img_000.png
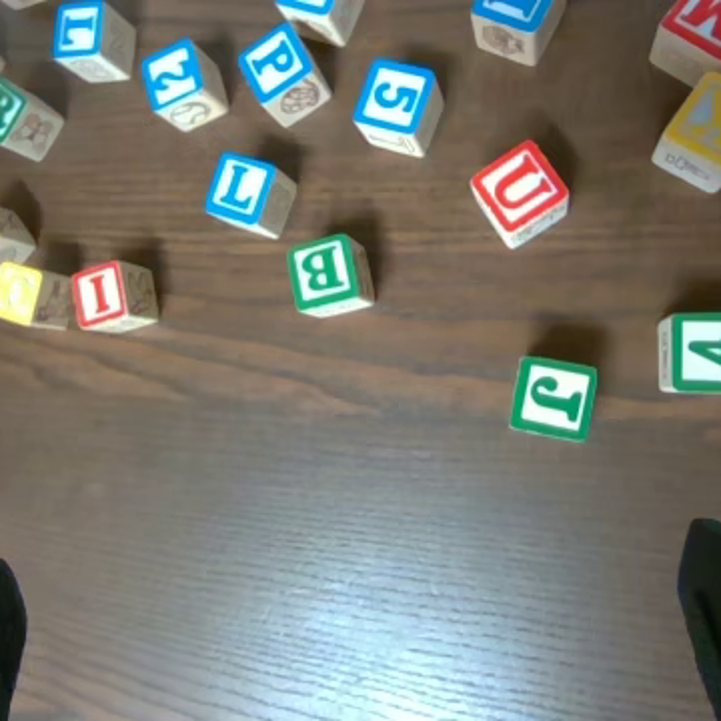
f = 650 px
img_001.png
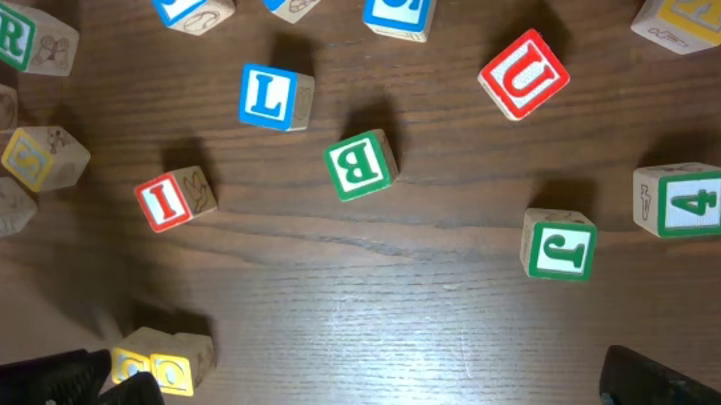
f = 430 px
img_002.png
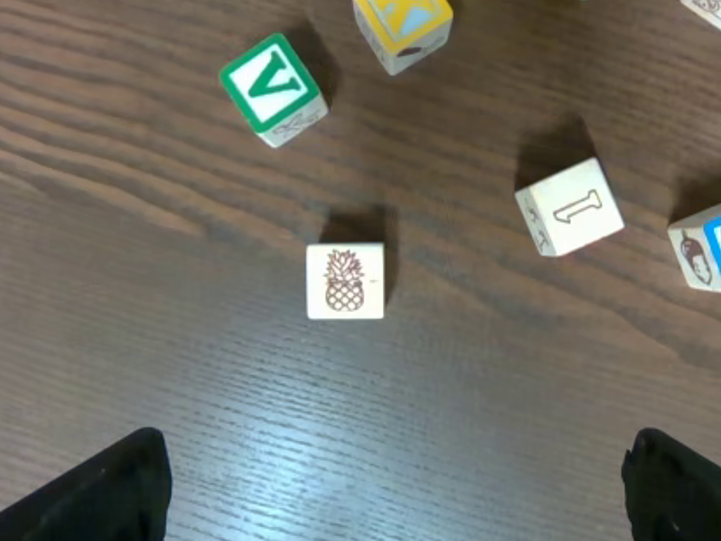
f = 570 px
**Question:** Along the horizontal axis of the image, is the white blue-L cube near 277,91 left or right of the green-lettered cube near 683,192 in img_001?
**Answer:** left

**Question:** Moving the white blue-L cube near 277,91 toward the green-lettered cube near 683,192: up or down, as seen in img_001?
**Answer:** down

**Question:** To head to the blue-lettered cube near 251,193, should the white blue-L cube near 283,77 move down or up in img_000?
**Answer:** down

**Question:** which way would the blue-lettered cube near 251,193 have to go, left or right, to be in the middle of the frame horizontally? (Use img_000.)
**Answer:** right

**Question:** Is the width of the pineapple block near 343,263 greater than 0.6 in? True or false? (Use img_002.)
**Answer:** true

